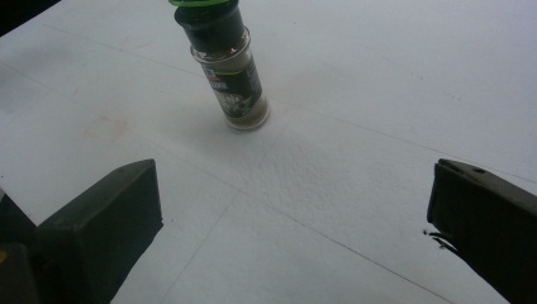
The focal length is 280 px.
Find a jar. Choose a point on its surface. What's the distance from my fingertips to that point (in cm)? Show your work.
Where the fingertips would meet: at (289, 167), depth ≈ 11.2 cm
Jar: at (231, 76), depth ≈ 19.1 cm
Forward = object depth - fingertip depth = 19.1 - 11.2 = 7.9 cm
Right of the fingertips ≈ -3.4 cm
Down from the fingertips ≈ -5.9 cm
Total distance = √(forward² + right² + down²) = √(7.9² + (-3.4)² + (-5.9)²) = 10.4 cm
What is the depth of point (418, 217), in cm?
17.4
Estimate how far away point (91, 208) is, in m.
0.061
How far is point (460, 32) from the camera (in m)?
0.259
